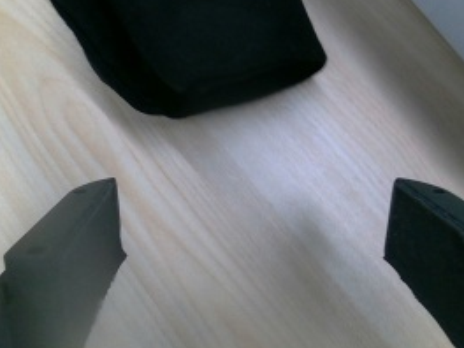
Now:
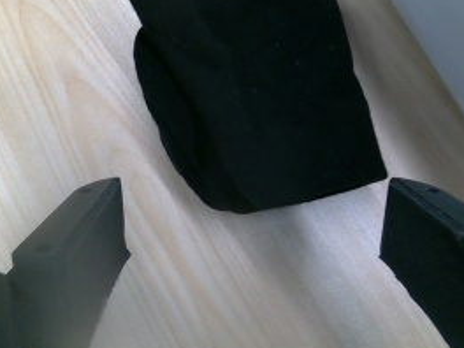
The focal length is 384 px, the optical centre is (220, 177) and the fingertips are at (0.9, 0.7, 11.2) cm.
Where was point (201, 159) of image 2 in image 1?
[125, 62]
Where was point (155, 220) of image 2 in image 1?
[94, 146]
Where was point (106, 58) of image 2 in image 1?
out of view
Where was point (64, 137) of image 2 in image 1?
out of view
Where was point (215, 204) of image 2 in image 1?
[145, 109]
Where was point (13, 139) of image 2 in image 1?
out of view
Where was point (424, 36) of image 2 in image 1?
out of view
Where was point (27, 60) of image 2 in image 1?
out of view
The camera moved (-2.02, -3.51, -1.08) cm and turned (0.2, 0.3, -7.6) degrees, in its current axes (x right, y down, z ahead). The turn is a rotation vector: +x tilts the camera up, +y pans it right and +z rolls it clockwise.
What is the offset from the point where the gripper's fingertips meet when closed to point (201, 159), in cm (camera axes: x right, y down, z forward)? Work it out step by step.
Match in image 1: (125, 62)
Lens distortion: small
With the camera's turn undone = (125, 62) rotated by (-0.2, -0.3, 7.6) degrees = (139, 52)
Disparity in y = 52 - 159 = -107 px
Pixels from centre = 52 - 177 = -125 px
Depth = (focal length * move down - pixels from centre * move ahead) / disparity = (384 * (-3.51) - (-125) * (-1.08)) / (-107) = (-1347.84 - 135) / (-107) = -1482.84 / (-107) = 13.9 cm
Right of the camera = (x - centre x) * depth / focal length = (201 - 220) * 13.9 / 384 = -0.7 cm
Down from the camera = (y - centre y) * depth / focal length = (159 - 177) * 13.9 / 384 = -0.7 cm
From the fingertips = (right, down, depth) - fingertips = (-0.7, -0.7, 13.9) - (0.9, 0.7, 11.2) = (-1.6, -1.4, 2.7) cm
Between the fingers? no
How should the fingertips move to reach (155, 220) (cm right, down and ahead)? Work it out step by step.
Match in image 1: (94, 146)
Lens distortion: small
With the camera's turn undone = (94, 146) rotated by (-0.2, -0.3, 7.6) degrees = (97, 131)
Disparity in y = 131 - 220 = -89 px
Pixels from centre = 131 - 177 = -46 px
Depth = (focal length * move down - pixels from centre * move ahead) / disparity = (384 * (-3.51) - (-46) * (-1.08)) / (-89) = (-1347.84 - 49.68) / (-89) = -1397.52 / (-89) = 15.7 cm
Right of the camera = (x - centre x) * depth / focal length = (155 - 220) * 15.7 / 384 = -2.7 cm
Down from the camera = (y - centre y) * depth / focal length = (220 - 177) * 15.7 / 384 = 1.8 cm
From the fingertips = (right, down, depth) - fingertips = (-2.7, 1.8, 15.7) - (0.9, 0.7, 11.2) = (-3.6, 1.1, 4.5) cm
Between the fingers? no
